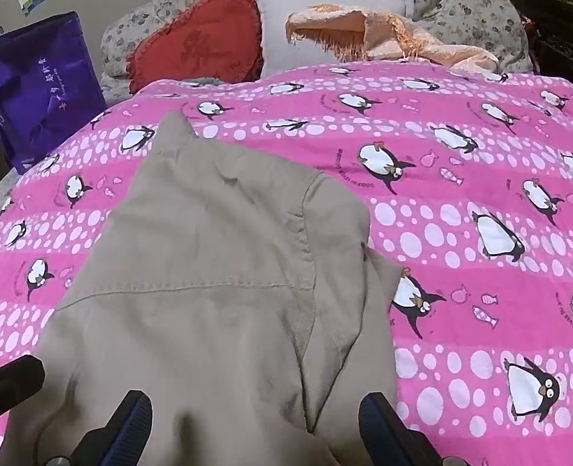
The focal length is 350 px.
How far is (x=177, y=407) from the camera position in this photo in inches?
5.18

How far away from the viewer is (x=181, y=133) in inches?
11.75

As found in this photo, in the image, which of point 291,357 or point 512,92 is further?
point 512,92

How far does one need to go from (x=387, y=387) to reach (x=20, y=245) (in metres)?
0.444

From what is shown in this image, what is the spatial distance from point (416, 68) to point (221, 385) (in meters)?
0.539

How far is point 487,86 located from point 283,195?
1.407ft

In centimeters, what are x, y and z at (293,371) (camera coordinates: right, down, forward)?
(0.4, 6.1, 14.6)

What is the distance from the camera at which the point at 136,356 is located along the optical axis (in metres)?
0.154

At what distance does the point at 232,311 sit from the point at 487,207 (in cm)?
25.0

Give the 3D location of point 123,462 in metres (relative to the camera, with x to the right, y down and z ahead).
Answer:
(-0.043, 0.059, 0.069)

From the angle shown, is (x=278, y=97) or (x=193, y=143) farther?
(x=278, y=97)

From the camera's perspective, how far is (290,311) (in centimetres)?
17.2

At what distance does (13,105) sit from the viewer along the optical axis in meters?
0.536

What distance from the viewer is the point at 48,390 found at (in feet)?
0.462

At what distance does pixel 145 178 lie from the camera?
10.78 inches

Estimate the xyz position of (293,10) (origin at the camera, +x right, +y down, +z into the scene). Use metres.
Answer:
(0.032, -0.547, 0.719)

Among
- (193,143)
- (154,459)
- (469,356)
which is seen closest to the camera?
(154,459)

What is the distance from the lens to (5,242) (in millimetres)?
367

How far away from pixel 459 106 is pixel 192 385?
430mm

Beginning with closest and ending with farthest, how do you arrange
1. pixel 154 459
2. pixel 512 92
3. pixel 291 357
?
pixel 154 459 < pixel 291 357 < pixel 512 92

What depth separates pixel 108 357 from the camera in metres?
0.156

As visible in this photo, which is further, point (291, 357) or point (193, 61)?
point (193, 61)

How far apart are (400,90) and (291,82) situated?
0.162 metres
